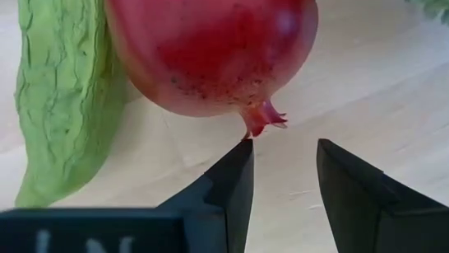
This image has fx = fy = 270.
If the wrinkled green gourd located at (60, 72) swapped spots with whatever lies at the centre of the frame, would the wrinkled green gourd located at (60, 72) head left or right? right
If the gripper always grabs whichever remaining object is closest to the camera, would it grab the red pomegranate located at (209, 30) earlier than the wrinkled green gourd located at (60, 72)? yes
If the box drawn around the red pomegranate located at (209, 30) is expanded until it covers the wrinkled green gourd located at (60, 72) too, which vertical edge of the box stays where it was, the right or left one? right
